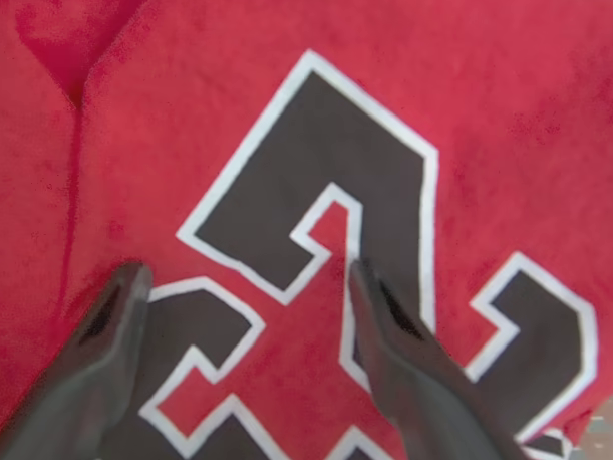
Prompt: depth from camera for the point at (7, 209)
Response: 97 millimetres

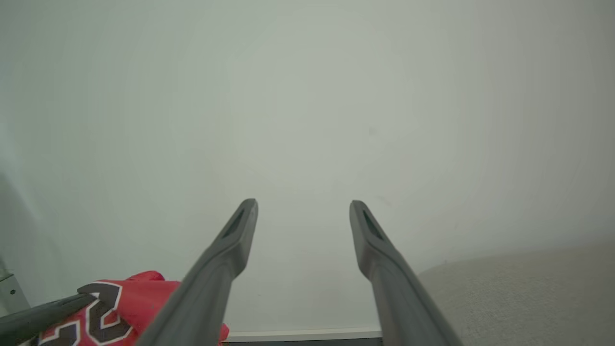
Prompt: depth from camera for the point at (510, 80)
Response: 440 millimetres

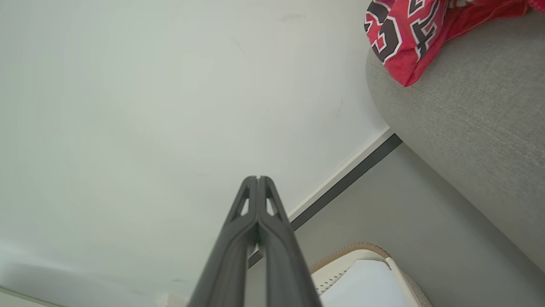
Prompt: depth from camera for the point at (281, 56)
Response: 522 millimetres

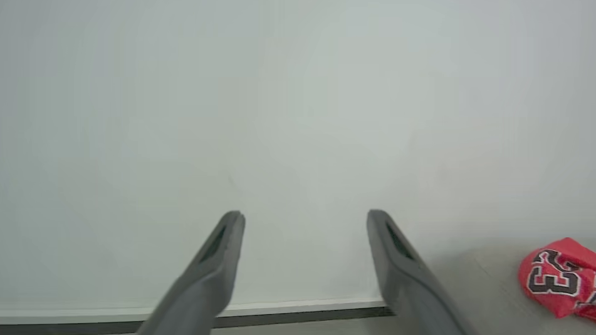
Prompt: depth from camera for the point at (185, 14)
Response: 411 millimetres

